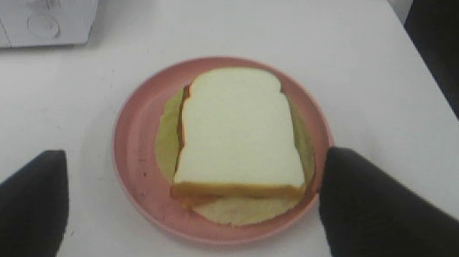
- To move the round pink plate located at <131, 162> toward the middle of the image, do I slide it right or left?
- Right
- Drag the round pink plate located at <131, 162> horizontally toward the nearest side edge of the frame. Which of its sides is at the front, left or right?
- Left
